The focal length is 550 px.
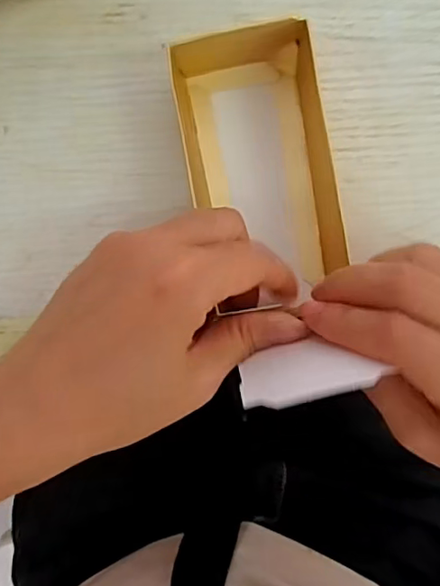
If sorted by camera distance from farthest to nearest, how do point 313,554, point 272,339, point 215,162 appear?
1. point 313,554
2. point 215,162
3. point 272,339

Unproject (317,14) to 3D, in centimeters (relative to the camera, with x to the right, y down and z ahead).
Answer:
(4.5, -13.0, 25.6)

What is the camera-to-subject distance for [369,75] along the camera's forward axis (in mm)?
255

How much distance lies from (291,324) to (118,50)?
0.499ft

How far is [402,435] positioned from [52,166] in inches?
7.36

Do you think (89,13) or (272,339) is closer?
(272,339)

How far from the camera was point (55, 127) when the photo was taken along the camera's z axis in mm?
249

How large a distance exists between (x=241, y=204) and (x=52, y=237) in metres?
0.09

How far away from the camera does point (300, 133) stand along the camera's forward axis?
0.805ft

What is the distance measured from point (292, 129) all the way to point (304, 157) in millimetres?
14

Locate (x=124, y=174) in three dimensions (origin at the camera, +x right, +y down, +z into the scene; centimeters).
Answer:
(-4.4, -5.5, 24.9)

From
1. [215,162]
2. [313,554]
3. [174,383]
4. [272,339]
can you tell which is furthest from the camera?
[313,554]

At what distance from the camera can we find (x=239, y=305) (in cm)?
23.3

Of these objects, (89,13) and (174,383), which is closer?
(174,383)

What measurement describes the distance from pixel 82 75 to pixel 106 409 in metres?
0.16

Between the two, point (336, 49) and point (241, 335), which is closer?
point (241, 335)

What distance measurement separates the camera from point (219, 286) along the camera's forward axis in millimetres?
187

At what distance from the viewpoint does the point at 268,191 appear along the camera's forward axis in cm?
24.8

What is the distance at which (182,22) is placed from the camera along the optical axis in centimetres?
25.7

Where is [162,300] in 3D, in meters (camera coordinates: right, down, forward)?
(-0.019, 0.002, 0.176)

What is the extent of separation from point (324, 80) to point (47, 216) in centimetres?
14.1

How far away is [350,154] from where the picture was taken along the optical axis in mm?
251

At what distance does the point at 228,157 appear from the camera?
248 millimetres
